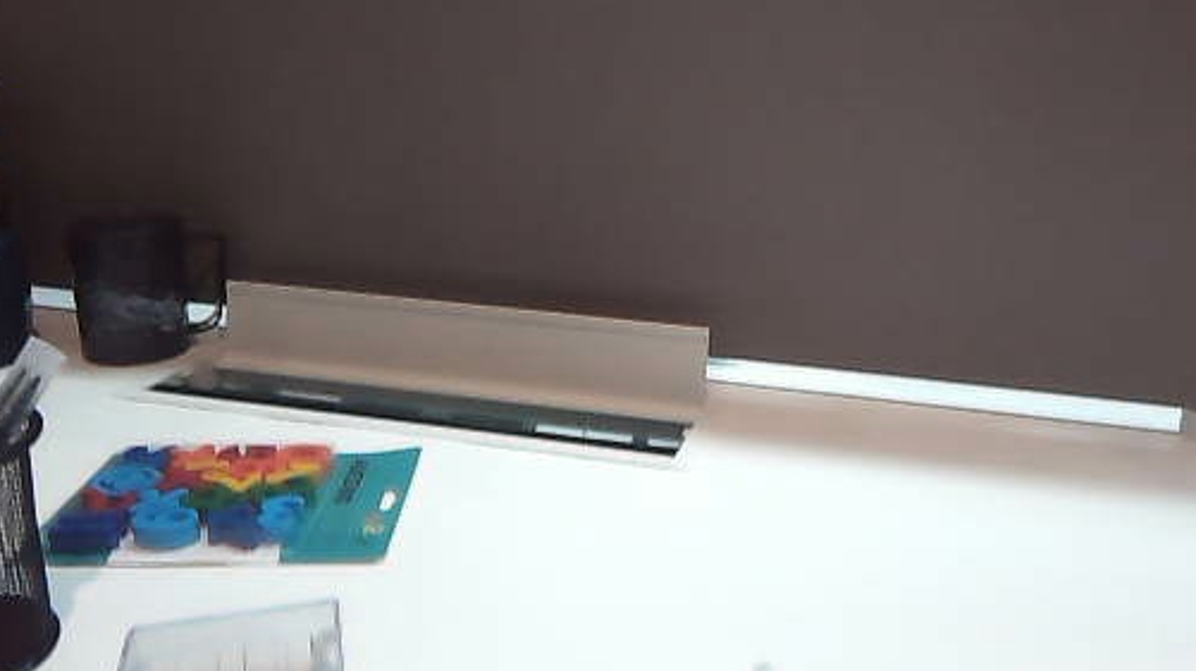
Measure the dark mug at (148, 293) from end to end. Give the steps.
True size ~ 10.4 cm
Endpoints: (143, 219), (153, 360)
Size in the image = sqrt((153 - 143)**2 + (360 - 219)**2) = 141 px
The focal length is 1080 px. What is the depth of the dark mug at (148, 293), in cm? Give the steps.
Distance from the camera = focal length * true size / size in the image = 1080 * 10.4 / 141 = 79.7 cm
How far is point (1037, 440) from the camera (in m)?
0.69
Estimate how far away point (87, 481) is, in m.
0.61
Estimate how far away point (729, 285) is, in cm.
75.0
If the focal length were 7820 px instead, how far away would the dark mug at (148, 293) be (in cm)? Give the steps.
Distance from the camera = focal length * true size / size in the image = 7820 * 10.4 / 141 = 576.8 cm
